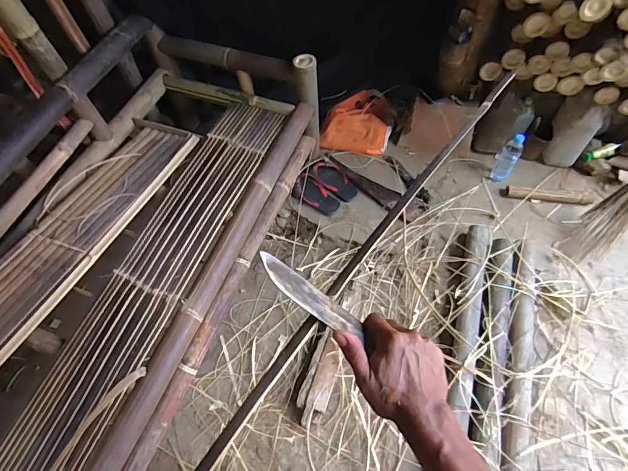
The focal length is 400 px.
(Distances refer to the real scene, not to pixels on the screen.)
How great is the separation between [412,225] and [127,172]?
39.07 inches

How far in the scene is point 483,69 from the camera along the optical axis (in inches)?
50.92

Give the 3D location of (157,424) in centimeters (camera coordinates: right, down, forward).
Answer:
(-42.7, 51.5, 108.0)

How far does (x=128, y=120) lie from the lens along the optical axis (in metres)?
1.367

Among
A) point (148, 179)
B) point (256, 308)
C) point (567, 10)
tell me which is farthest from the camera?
point (256, 308)

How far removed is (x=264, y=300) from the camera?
1.395m

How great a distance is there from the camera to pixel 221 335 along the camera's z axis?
1349mm

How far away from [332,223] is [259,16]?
2.974 feet

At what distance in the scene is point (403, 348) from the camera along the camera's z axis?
1.393 ft

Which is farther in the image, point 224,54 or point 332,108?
point 332,108

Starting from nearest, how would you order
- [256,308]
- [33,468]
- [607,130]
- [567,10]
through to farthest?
[33,468], [567,10], [256,308], [607,130]

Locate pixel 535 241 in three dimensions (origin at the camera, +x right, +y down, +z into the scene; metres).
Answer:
(0.765, 0.020, 1.363)

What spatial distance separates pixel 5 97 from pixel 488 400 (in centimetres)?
208.3

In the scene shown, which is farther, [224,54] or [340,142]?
[340,142]

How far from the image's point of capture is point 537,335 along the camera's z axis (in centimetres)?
127.0

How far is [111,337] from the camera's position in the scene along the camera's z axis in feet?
3.427

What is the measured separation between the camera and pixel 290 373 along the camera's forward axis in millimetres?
1275

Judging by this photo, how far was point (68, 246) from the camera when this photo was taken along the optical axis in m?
1.134

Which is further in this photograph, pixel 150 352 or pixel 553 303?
pixel 553 303

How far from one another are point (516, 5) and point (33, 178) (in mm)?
1469

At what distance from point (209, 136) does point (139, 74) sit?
0.390 metres

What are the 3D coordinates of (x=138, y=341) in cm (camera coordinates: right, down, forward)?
(-46.0, 27.7, 103.9)

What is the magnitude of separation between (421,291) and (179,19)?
4.770 ft
